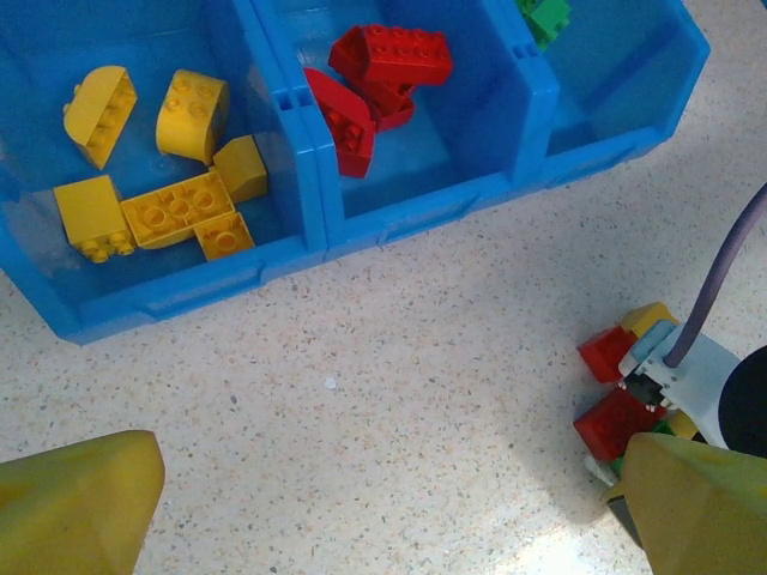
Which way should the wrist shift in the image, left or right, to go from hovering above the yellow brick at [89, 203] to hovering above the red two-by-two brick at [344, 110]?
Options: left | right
right
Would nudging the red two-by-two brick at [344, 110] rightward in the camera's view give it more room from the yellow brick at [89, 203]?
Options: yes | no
yes
